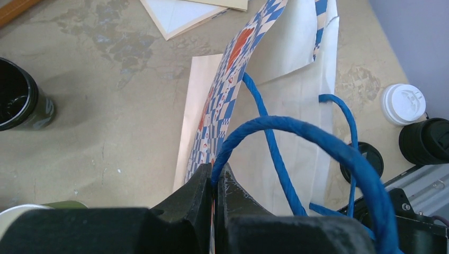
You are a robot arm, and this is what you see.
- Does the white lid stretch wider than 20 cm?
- No
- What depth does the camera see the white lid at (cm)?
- Roughly 46.8 cm from the viewpoint.
